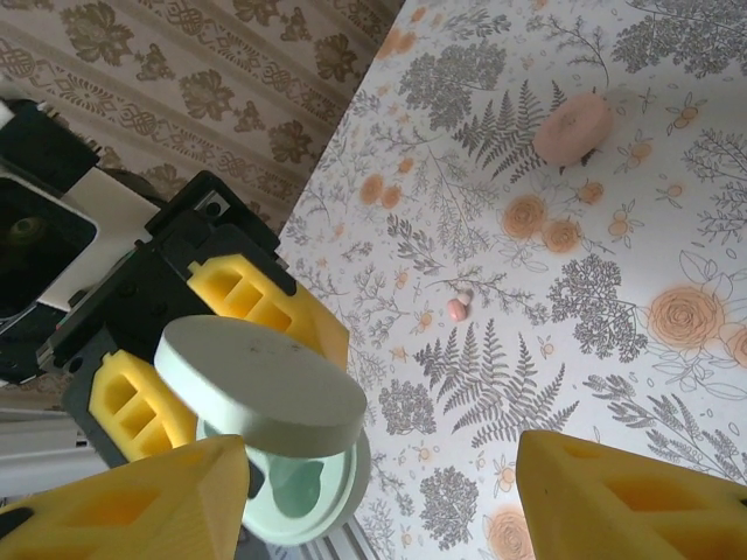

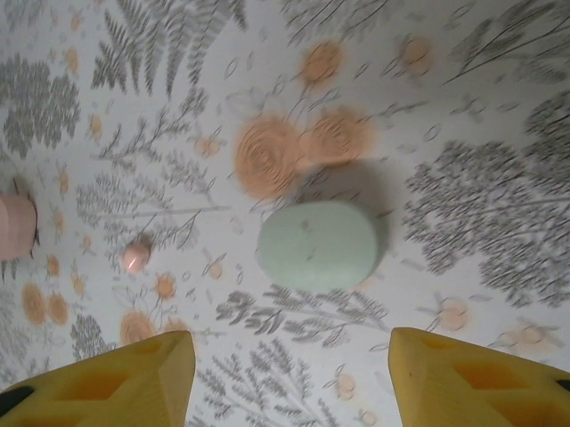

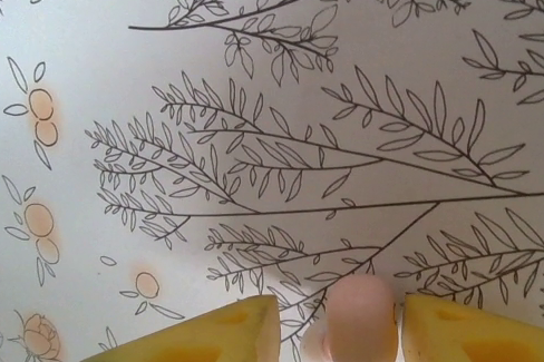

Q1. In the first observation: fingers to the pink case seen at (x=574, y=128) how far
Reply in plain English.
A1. The pink case seen at (x=574, y=128) is 336 mm away.

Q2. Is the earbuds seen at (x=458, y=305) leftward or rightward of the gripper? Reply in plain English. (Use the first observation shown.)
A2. Right.

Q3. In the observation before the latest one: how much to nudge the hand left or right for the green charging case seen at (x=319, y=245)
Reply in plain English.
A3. Maybe 13 mm right.

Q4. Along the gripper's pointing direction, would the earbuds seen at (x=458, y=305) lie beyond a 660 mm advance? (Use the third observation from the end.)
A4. No

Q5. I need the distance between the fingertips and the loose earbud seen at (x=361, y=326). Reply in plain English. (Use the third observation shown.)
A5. That's about 5 mm.

